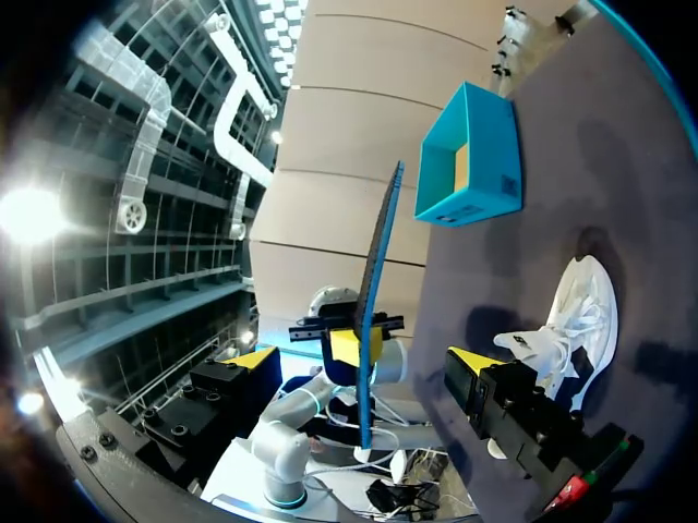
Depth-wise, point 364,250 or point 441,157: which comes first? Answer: Point 441,157 is nearer the lens.
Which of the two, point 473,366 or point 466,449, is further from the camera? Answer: Point 466,449, by depth.
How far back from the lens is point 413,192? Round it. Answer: About 1.84 metres from the camera.
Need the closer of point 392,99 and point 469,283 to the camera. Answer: That's point 469,283.
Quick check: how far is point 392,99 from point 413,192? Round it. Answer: It's about 0.86 metres.
